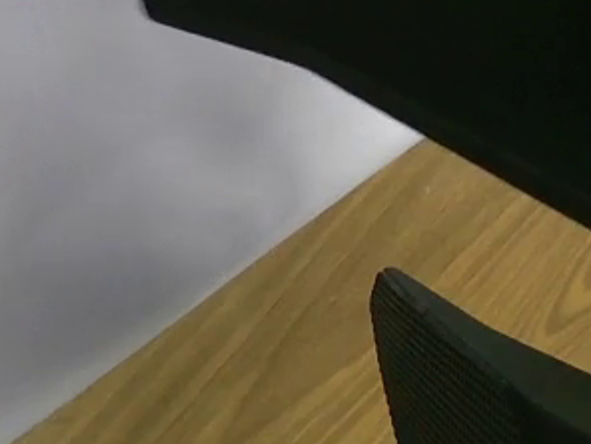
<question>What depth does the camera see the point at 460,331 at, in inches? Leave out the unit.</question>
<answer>4.5</answer>
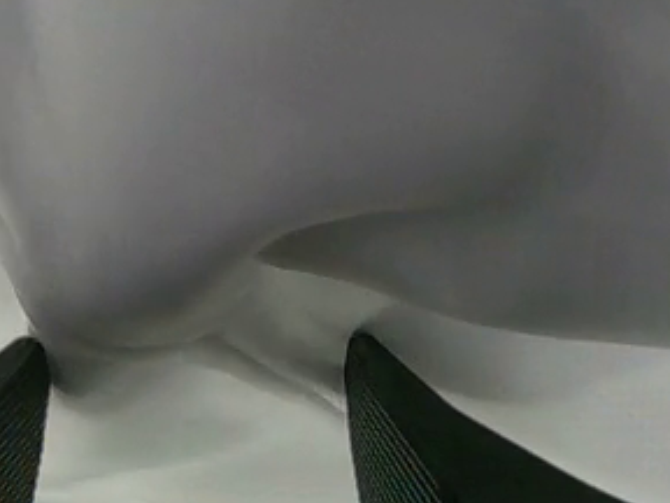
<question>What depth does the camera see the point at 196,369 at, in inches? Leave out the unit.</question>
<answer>5.9</answer>
